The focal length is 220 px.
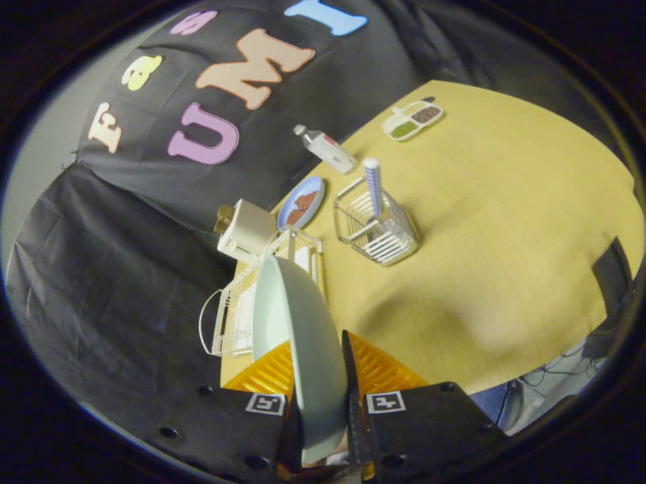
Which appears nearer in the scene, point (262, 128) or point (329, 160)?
point (329, 160)

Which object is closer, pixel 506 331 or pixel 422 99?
pixel 506 331

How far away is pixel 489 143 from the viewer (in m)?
0.250

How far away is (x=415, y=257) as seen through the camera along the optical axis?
0.284 m

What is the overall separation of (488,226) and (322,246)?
0.332 m

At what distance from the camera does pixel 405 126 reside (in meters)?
0.426

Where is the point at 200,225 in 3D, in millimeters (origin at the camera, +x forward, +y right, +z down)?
(1053, -657, -109)

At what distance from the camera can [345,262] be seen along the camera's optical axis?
0.392m

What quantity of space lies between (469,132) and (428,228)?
0.245 meters

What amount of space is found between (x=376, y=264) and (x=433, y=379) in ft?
0.695

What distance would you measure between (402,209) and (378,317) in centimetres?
18.8

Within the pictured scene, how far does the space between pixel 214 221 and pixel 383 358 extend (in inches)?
45.50

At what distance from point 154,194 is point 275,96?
796 millimetres

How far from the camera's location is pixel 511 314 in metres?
0.149

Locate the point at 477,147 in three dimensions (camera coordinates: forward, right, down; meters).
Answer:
(0.267, 0.255, -0.184)

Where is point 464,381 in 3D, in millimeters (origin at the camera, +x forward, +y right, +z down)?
(146, 146, 164)

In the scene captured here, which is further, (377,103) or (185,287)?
(185,287)

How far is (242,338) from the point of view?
543mm

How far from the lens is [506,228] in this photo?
0.640 ft

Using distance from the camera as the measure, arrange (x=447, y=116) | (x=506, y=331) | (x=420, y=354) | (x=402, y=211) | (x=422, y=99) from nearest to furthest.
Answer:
(x=506, y=331)
(x=420, y=354)
(x=402, y=211)
(x=447, y=116)
(x=422, y=99)

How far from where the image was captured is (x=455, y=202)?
0.882ft

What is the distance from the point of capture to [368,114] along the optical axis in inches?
26.71

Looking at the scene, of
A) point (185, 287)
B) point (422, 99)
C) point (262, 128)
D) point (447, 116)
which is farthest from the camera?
point (185, 287)
